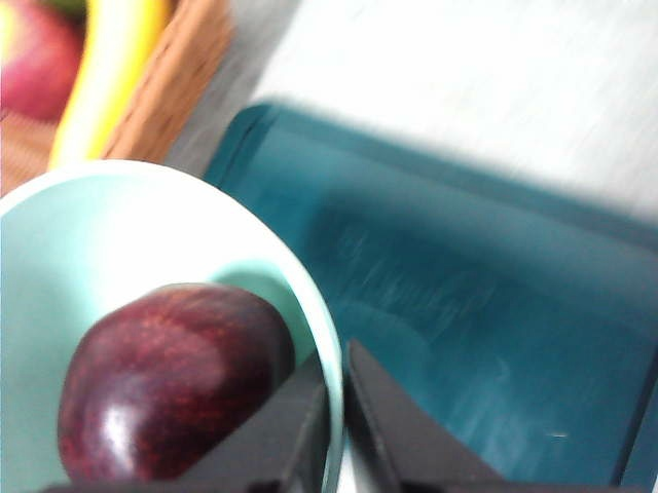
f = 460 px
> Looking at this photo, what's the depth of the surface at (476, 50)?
26.7 cm.
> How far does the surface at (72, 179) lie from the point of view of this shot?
11.8 cm.
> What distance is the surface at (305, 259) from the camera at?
26.0 cm.
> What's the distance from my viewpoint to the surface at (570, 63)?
25.2 cm.
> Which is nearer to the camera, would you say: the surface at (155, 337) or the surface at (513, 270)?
The surface at (155, 337).
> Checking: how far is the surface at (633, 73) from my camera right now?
24.3 cm.
